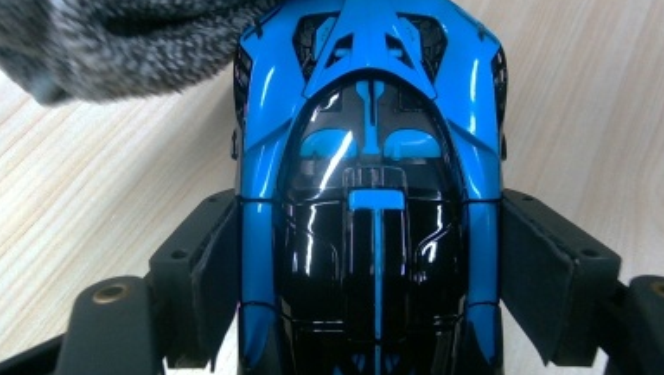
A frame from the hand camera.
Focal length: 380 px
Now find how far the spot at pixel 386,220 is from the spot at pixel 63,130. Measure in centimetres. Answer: 18.9 cm
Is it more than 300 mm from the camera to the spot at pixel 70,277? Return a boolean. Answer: false
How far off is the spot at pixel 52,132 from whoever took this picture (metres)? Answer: 0.187 m
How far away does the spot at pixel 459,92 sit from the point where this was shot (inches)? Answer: 3.3 in
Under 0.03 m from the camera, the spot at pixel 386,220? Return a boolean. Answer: false
